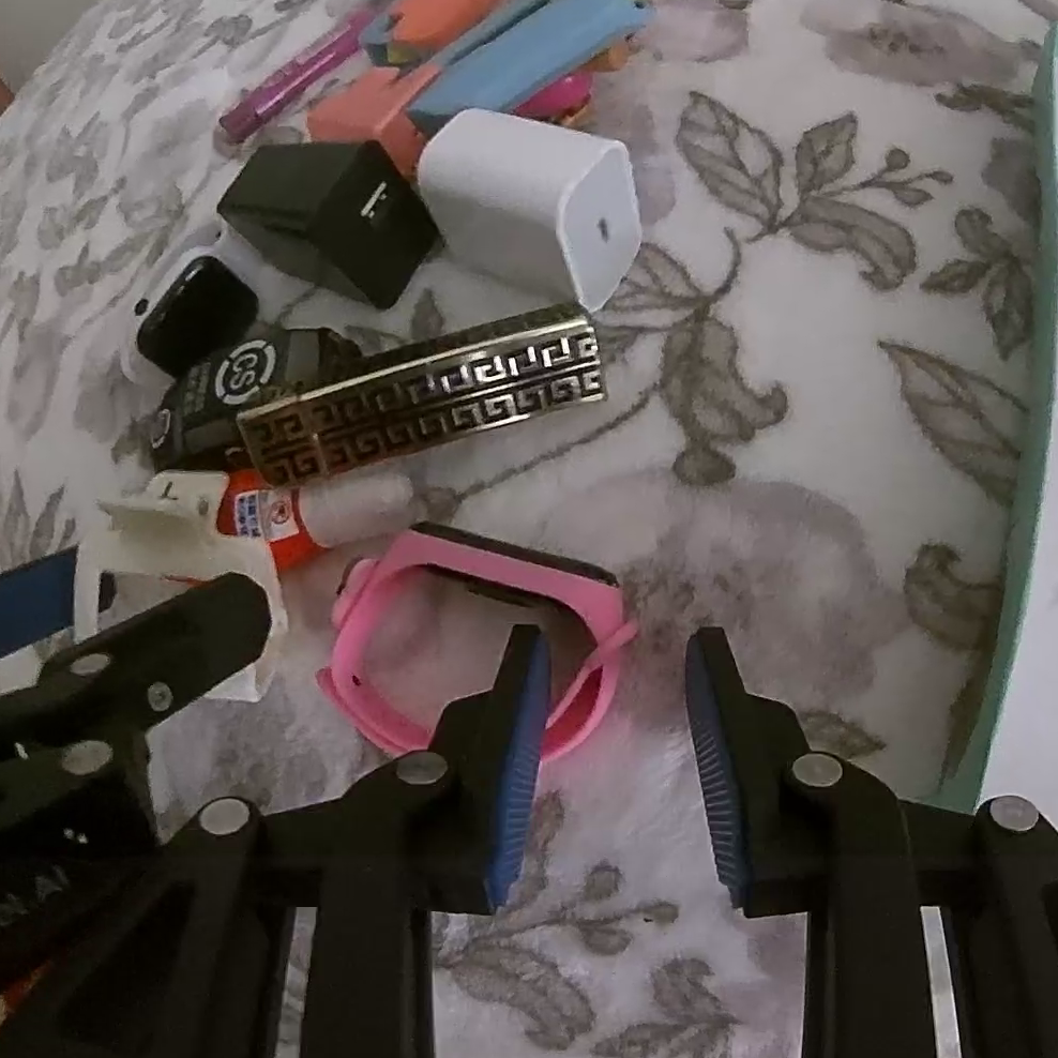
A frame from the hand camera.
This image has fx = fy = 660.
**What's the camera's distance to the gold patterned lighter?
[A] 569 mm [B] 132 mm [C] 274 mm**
B

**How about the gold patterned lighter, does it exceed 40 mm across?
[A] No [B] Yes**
A

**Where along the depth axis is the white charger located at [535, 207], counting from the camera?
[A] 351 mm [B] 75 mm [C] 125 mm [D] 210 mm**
C

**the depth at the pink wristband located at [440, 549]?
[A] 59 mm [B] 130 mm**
B

